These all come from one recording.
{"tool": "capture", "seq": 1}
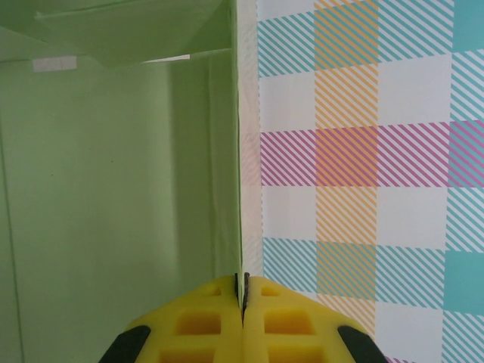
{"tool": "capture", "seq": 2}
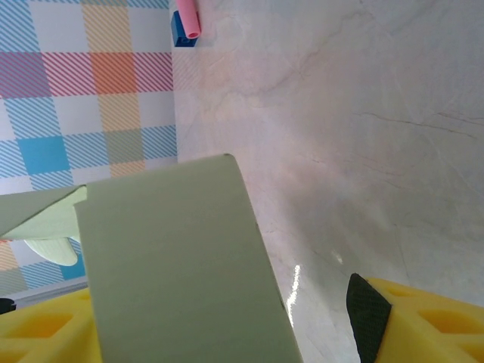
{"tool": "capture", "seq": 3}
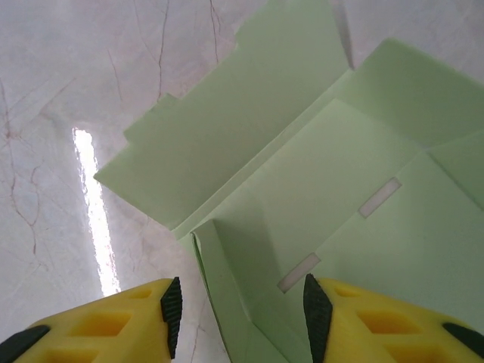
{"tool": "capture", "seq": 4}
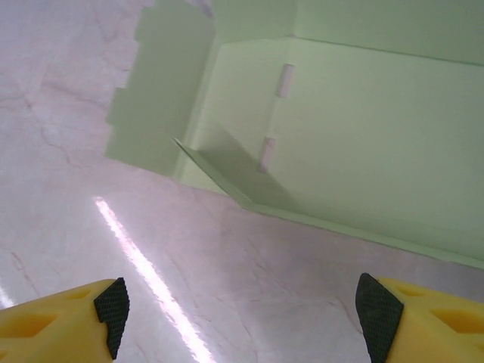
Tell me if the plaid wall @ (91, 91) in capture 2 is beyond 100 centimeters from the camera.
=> no
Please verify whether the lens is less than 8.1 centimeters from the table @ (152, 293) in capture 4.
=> no
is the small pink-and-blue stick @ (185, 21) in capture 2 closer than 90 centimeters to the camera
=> yes
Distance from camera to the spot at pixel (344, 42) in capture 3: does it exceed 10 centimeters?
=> yes
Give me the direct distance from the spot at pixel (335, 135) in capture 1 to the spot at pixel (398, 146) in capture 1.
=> About 8.7 centimeters.
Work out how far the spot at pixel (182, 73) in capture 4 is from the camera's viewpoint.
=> Depth: 18.2 centimeters.
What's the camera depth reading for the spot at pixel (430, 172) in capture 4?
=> Its depth is about 15.2 centimeters.
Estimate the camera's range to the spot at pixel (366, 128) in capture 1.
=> 42.7 centimeters or so.
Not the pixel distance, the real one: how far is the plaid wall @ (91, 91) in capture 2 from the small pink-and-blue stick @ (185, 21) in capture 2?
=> It's about 33.4 centimeters.
